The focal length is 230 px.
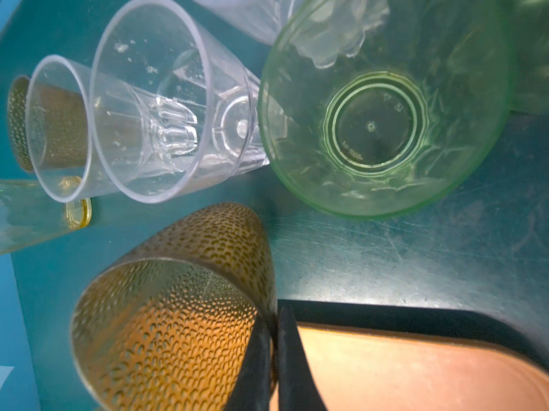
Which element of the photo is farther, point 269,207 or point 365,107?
point 269,207

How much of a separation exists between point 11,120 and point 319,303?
11.39 inches

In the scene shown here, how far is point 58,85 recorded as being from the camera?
148 millimetres

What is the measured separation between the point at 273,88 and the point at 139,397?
0.437 feet

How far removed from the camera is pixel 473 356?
0.137 metres

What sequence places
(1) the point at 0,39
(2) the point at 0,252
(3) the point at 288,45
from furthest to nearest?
(1) the point at 0,39 > (2) the point at 0,252 > (3) the point at 288,45

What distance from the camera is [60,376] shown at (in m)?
0.407

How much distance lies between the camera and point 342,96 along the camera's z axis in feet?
0.473

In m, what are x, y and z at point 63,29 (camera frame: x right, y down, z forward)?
(-0.274, -0.214, 0.276)

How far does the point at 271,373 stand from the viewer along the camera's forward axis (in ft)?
0.270

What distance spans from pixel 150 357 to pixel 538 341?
191 millimetres

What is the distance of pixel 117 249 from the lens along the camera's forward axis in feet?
0.924

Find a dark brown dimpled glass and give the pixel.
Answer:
[167,320]

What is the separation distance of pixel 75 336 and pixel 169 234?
0.048 meters

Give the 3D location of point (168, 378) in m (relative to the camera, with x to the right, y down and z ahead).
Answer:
(-0.049, 0.074, 0.111)

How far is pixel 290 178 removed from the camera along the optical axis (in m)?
0.087

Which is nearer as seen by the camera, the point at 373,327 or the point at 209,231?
the point at 209,231

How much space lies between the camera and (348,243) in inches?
6.30
